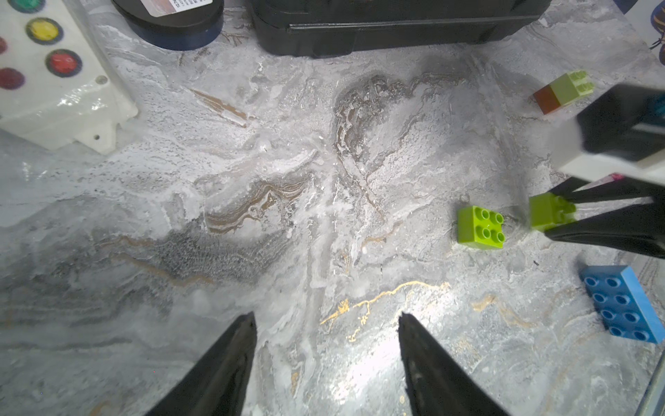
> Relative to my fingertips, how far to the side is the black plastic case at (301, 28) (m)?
Left 0.020 m
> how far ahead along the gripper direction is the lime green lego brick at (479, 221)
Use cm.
About 11.3 cm
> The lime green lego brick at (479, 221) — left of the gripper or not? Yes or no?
No
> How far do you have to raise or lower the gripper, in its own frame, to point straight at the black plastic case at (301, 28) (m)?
Up 0.116 m
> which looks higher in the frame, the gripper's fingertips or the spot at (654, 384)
The gripper's fingertips
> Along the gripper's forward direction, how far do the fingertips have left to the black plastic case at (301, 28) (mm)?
About 156 mm
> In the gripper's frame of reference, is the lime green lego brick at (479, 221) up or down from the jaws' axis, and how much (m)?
Down 0.024 m
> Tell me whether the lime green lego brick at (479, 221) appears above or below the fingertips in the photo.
Above
